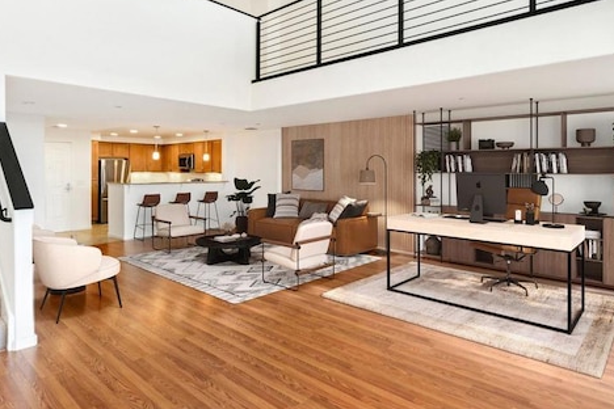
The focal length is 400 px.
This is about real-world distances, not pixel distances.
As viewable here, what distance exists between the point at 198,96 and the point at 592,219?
18.6 feet

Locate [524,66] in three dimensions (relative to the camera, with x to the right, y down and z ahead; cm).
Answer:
(207, -132, 374)

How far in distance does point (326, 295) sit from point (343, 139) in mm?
4193

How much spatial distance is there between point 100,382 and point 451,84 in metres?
4.43

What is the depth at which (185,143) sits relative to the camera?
1297 centimetres

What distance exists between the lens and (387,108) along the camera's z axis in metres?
6.41

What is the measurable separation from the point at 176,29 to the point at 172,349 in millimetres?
4154

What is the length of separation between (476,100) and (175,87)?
14.0 feet

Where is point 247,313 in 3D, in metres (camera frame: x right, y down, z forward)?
(-0.64, 1.17, 4.34)

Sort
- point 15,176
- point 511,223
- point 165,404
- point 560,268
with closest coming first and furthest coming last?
point 165,404 → point 15,176 → point 511,223 → point 560,268

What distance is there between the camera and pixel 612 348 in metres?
3.48

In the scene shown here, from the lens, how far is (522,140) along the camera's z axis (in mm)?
6063

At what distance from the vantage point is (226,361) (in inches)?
129

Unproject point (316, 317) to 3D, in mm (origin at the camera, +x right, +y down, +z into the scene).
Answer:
(103, 1178, 4226)

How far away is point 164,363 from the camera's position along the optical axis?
323 centimetres

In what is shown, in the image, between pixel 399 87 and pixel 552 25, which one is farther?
pixel 399 87

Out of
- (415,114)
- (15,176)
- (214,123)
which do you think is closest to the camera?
(15,176)

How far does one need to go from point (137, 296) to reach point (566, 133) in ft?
20.0

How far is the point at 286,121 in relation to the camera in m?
8.15

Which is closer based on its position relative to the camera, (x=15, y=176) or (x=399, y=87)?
(x=15, y=176)

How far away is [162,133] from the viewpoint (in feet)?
37.6

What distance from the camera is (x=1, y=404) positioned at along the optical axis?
8.76ft

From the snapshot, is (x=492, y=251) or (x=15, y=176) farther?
(x=492, y=251)
